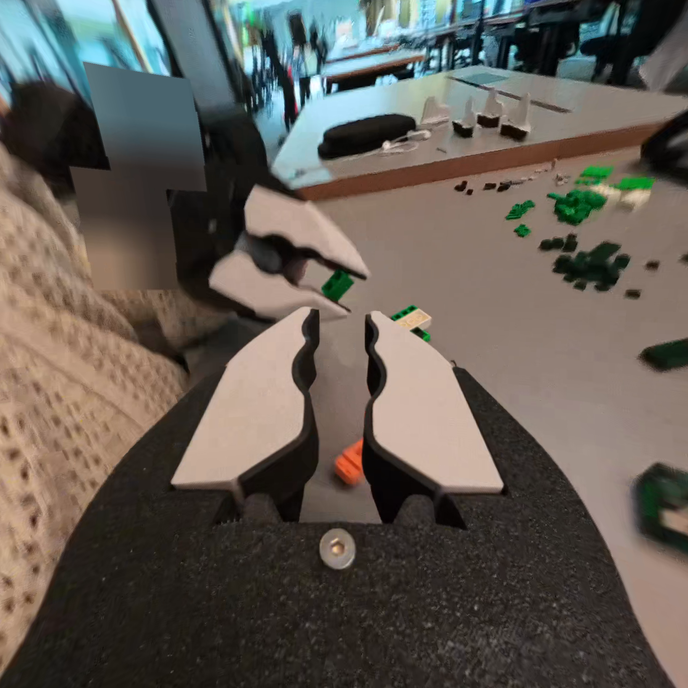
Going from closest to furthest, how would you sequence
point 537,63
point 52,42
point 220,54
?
point 220,54, point 537,63, point 52,42

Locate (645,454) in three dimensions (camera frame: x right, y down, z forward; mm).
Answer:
(170, 62, 177)

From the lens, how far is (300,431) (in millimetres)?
74

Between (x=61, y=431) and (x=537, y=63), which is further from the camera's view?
(x=537, y=63)

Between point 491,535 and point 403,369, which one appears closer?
point 491,535

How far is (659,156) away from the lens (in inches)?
15.92

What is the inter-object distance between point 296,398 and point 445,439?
39 millimetres

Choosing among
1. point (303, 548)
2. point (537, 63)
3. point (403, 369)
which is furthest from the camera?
point (537, 63)

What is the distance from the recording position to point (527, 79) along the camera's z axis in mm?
886

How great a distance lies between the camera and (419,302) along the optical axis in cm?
30.5

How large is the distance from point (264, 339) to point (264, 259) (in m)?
0.120

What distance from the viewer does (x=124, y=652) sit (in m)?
0.040

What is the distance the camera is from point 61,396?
166mm

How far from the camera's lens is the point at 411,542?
2.02 inches

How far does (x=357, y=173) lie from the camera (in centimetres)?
51.8

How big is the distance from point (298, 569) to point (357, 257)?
0.147 meters

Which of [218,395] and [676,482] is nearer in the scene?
[218,395]

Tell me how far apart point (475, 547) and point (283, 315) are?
147 millimetres

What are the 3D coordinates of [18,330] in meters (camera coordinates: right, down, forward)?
(-0.172, -0.008, 0.160)

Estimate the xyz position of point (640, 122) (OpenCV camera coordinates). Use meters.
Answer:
(0.460, -0.345, 0.473)

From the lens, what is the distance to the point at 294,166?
61.4 centimetres

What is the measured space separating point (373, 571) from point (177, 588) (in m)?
0.029

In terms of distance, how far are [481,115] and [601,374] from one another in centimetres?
62.2
